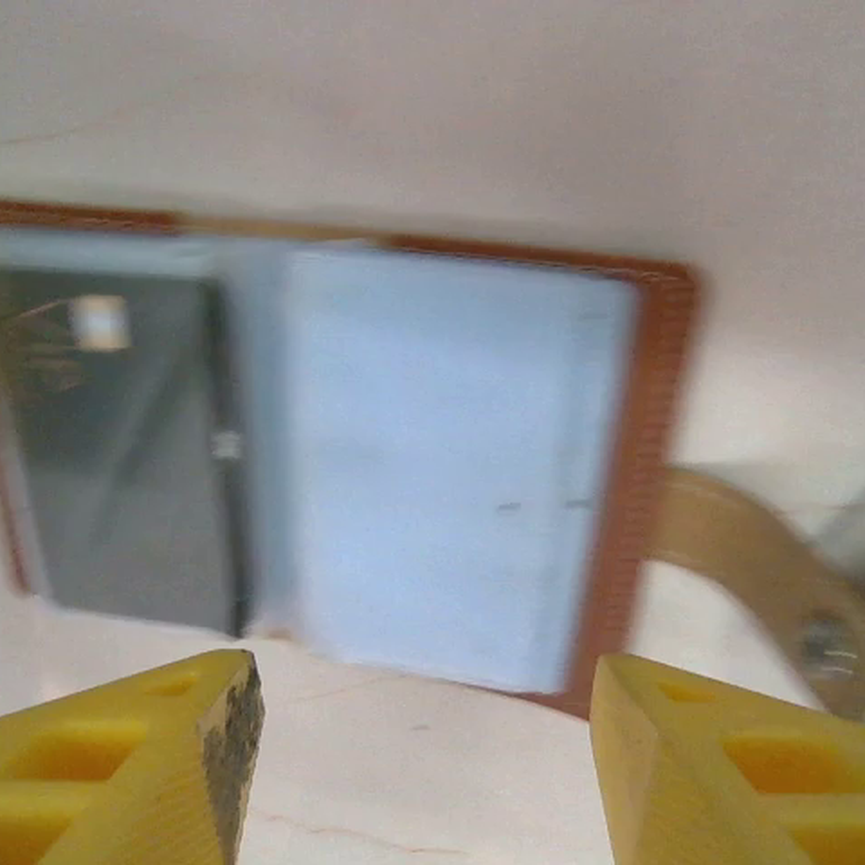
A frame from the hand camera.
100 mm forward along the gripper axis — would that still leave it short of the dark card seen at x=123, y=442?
No.
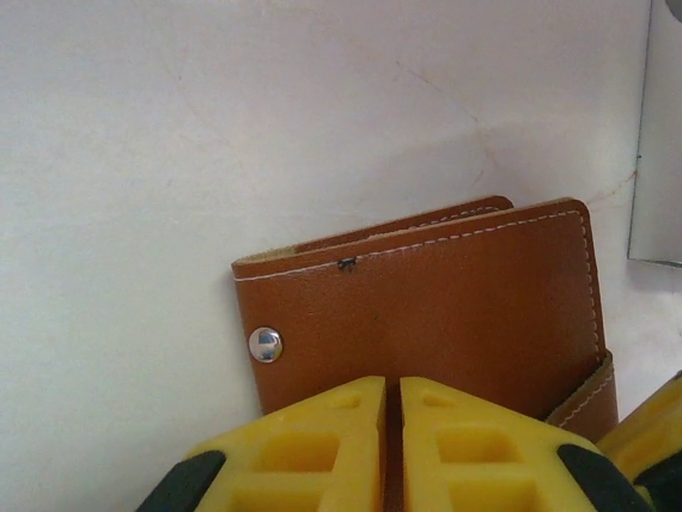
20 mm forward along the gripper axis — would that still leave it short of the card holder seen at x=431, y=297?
No.
